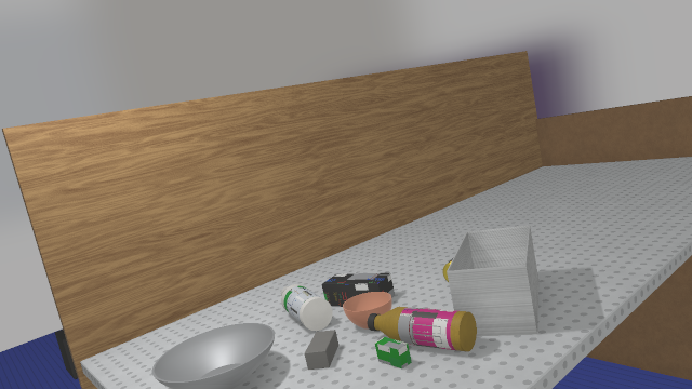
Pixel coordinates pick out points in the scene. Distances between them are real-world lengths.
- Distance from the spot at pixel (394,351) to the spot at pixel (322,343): 14 cm
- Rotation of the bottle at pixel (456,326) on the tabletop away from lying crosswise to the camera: 38 deg
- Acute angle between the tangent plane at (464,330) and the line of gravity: 1 deg
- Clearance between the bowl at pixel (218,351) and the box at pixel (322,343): 6 cm
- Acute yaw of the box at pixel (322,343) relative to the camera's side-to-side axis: 79 deg
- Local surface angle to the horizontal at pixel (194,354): 44 deg
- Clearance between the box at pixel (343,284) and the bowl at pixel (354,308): 3 cm
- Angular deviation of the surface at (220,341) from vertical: 43 deg
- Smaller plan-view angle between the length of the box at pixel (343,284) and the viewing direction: 58 deg
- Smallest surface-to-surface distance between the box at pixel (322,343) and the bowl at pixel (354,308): 4 cm
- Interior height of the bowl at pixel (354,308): 4 cm
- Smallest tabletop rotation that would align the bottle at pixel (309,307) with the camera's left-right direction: 65 deg
